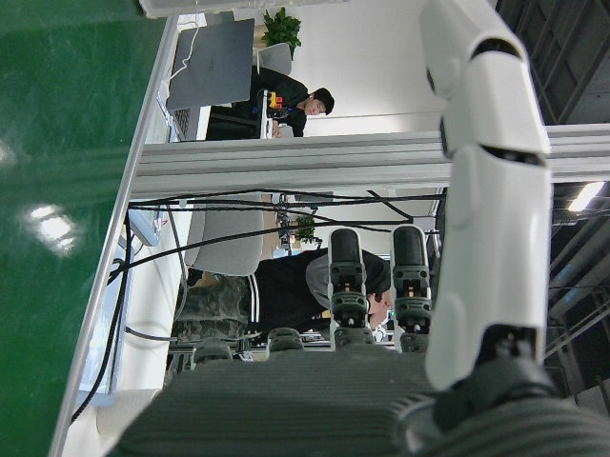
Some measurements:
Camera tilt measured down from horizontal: 1 degree
